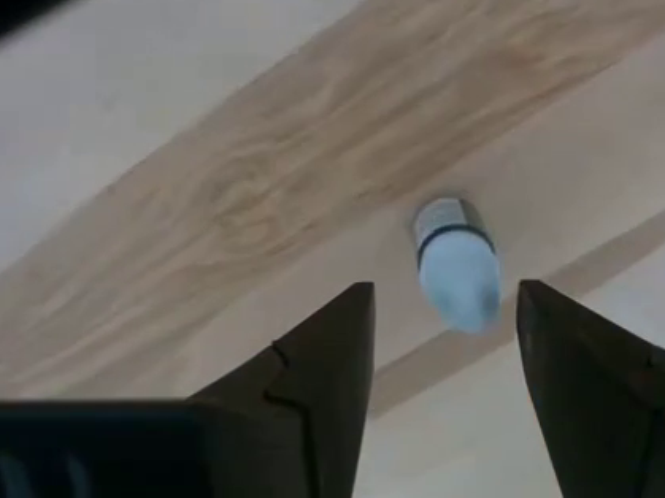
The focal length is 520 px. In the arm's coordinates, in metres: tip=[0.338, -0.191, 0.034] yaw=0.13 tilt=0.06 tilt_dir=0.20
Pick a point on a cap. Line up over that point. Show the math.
Cap: at (459, 279)
Spot straight below the gripper: (444, 285)
Offset right in the picture ~ 0.003 m
Offset up in the picture ~ 0.002 m
Picture right, in the arm's axes = (cos(yaw), sin(yaw)) = (cos(0.13), sin(0.13)) = (0.992, 0.130)
Picture up, in the arm's axes = (-sin(yaw), cos(yaw)) = (-0.130, 0.992)
Move = offset right * picture right + offset up * picture up = 0.003 * (0.992, 0.130) + 0.002 * (-0.130, 0.992) = (0.003, 0.002) m
Target = tip + move = (0.338, -0.191) + (0.003, 0.002) = (0.341, -0.189) m
Distance to move = sqrt(0.003**2 + 0.002**2) = 0.004 m
Lined up to begin with (within 0.02 m)? 0.004 < 0.02, so yes
